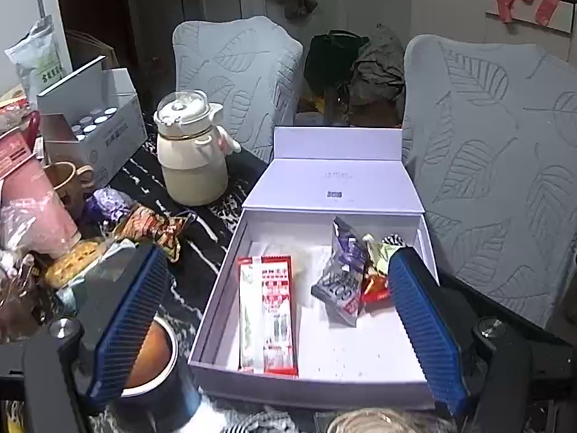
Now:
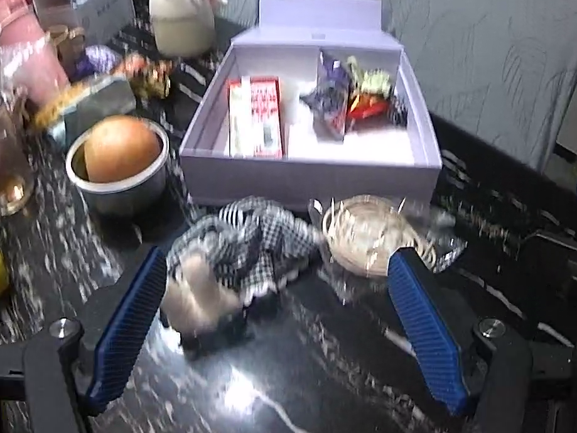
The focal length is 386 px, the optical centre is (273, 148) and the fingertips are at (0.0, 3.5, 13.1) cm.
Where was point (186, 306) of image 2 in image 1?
out of view
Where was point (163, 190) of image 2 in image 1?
[174, 385]
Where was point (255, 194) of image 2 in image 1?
[263, 402]
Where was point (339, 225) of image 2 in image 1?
out of view
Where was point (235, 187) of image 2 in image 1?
[245, 391]
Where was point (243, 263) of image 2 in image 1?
out of view
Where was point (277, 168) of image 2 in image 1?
[285, 383]
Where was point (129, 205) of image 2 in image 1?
[142, 400]
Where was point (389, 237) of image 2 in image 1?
out of view
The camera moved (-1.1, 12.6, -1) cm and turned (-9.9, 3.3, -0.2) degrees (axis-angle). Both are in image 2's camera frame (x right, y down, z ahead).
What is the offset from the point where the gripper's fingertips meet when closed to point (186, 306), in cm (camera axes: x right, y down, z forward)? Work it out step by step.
Same point in image 1: out of view, so can't triangulate
Depth by eye ≈ 22.6 cm
Right of the camera ≈ -5.5 cm
Down from the camera ≈ 10.0 cm
Offset = (right, down, depth) - fingertips = (-5.5, 10.0, 22.6) - (0.0, 3.5, 13.1) = (-5.5, 6.5, 9.5) cm
Between the fingers? no
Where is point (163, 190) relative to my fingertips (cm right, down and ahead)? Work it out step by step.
Same point in image 1: (174, 385)
Lens distortion: too large to triangulate
Depth by eye ≈ 35.4 cm
Right of the camera ≈ -10.4 cm
Down from the camera ≈ 4.0 cm
Offset = (right, down, depth) - fingertips = (-10.4, 4.0, 35.4) - (0.0, 3.5, 13.1) = (-10.4, 0.5, 22.3) cm
Between the fingers? no
